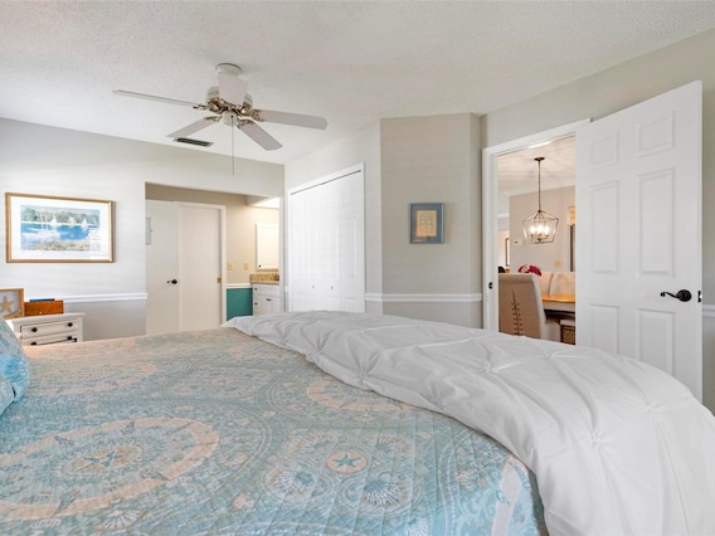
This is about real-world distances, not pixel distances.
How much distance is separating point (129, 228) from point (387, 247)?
103 inches

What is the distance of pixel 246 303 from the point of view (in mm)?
6210

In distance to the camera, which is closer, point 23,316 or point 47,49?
point 47,49

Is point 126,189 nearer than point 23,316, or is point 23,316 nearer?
point 23,316

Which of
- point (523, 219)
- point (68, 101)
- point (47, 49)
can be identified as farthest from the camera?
point (523, 219)

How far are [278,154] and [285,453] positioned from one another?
4.29m

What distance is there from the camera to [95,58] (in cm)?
255

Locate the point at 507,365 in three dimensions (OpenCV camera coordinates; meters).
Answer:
(0.41, 0.27, 1.08)

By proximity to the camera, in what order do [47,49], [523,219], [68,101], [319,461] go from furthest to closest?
[523,219], [68,101], [47,49], [319,461]

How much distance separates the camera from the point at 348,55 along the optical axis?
8.25ft

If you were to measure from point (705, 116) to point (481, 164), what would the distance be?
5.11 ft

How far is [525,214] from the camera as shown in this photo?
676cm

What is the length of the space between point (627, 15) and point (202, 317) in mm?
5476

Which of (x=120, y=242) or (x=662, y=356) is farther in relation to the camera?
(x=120, y=242)

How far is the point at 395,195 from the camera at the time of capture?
360 centimetres

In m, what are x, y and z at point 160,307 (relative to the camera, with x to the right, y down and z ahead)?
(-2.54, 0.51, 5.26)

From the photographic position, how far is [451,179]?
347 centimetres

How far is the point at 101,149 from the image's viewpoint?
3953 millimetres

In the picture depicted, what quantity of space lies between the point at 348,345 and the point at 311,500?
0.74m

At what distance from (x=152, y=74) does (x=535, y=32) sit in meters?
2.46

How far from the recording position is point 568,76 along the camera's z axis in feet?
9.16

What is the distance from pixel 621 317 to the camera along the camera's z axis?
2436 millimetres

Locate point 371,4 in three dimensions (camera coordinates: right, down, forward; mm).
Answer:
(76, -1339, 2026)
